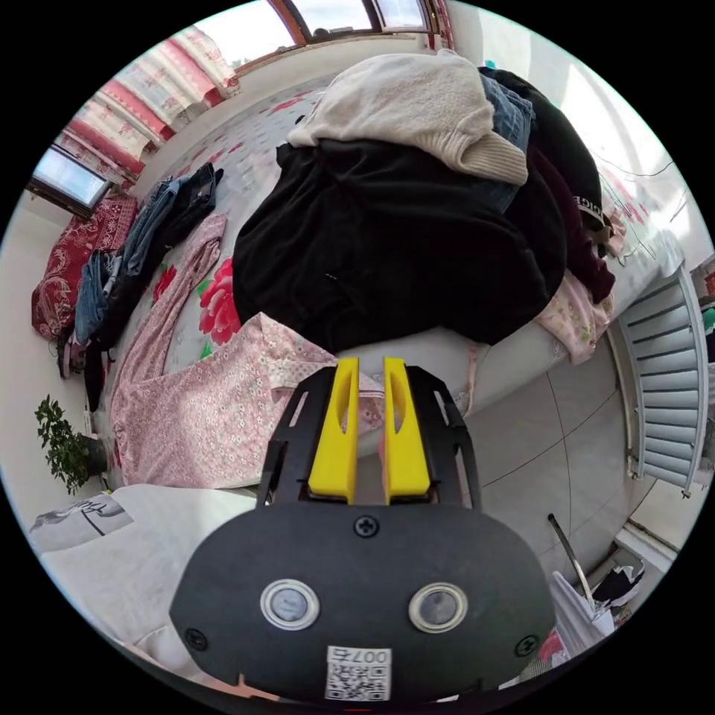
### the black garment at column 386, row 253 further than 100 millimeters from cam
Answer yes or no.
yes

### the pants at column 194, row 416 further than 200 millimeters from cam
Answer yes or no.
yes

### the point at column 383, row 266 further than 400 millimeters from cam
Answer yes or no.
no

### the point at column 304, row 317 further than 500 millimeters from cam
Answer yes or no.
no

